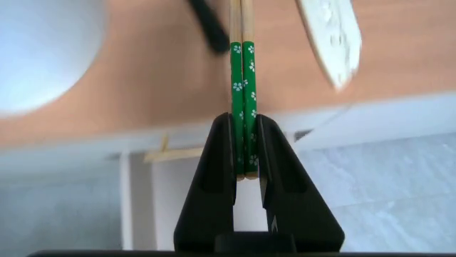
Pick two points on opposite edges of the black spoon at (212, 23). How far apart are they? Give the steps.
Actual size: about 1.7 cm
Edge pixels: (201, 28), (219, 21)
Size in the image = sqrt((219 - 201)^2 + (28 - 21)^2) = 19 px
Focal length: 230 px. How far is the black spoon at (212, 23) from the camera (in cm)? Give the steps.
Depth = focal length * actual size / size in the image = 230 * 1.7 / 19 = 20.6 cm
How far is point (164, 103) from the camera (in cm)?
19.7
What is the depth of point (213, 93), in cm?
19.8
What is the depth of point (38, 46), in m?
0.201
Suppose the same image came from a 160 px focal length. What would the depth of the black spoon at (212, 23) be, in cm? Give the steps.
Depth = focal length * actual size / size in the image = 160 * 1.7 / 19 = 14.3 cm
